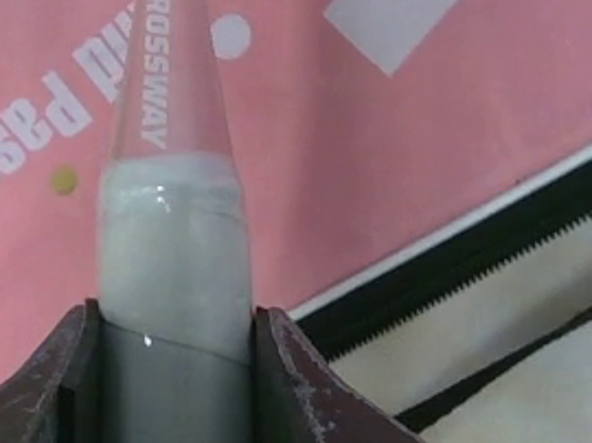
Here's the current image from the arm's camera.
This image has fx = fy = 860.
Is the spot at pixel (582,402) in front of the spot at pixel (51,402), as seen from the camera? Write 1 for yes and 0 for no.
0
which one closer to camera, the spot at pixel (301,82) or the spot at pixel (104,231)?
spot at pixel (104,231)
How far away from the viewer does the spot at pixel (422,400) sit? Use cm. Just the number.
22.2
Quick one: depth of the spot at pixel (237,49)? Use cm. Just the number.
22.3
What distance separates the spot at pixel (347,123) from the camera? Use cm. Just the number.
21.5
